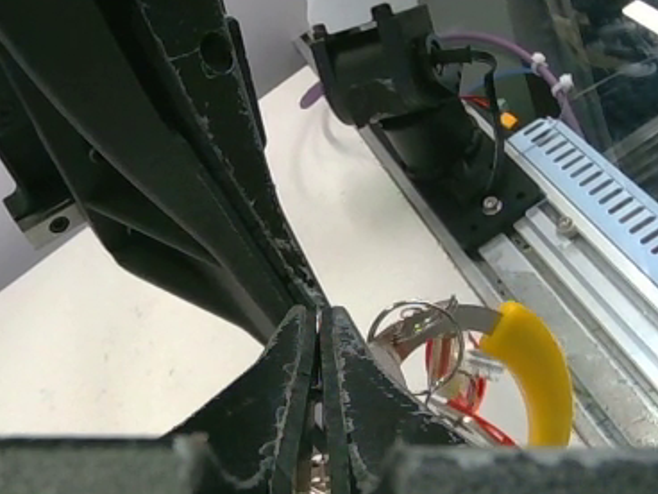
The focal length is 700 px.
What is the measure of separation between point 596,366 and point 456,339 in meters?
0.244

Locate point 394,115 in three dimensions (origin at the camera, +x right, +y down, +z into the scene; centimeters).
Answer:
(4.5, -9.0, 48.0)

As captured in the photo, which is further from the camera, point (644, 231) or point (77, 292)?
point (77, 292)

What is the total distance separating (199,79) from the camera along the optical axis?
6.19 inches

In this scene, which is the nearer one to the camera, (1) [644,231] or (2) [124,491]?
(2) [124,491]

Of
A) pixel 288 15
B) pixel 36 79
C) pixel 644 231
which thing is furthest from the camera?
pixel 288 15

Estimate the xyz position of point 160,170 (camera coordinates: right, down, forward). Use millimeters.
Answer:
(-37, -17, 155)

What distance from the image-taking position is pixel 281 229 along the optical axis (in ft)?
0.540

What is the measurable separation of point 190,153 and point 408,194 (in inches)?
16.40

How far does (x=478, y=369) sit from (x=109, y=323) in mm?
521

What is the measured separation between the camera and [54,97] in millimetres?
144

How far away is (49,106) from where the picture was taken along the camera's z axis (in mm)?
160

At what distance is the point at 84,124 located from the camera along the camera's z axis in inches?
5.82

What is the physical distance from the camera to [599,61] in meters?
0.548

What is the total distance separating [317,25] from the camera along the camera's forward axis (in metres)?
0.468

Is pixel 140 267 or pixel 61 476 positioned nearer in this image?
pixel 61 476

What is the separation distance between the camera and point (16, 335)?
28.66 inches

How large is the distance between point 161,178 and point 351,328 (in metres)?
0.057

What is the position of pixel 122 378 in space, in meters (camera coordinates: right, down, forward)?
(-0.178, 0.113, 0.605)

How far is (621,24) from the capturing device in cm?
56.0

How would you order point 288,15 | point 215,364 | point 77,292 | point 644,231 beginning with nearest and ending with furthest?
point 644,231 < point 215,364 < point 77,292 < point 288,15

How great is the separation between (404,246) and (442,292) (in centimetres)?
5.8

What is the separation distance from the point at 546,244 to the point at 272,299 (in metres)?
0.349
